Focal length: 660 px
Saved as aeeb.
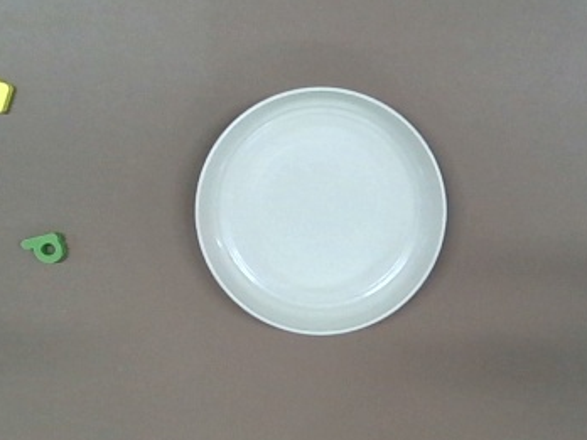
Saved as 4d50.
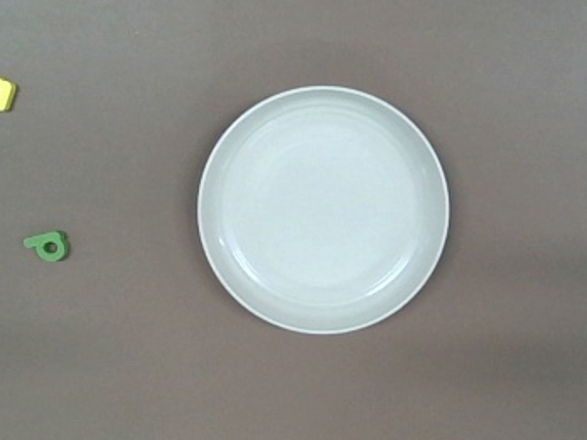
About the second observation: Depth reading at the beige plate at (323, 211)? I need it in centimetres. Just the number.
53.8
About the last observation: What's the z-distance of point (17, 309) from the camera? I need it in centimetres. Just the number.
56.9
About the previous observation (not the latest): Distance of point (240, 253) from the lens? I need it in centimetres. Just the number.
54.3
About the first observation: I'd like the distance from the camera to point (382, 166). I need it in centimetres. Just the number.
52.7
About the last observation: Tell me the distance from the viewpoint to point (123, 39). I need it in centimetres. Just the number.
52.4
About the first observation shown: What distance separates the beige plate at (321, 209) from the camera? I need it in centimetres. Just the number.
53.8
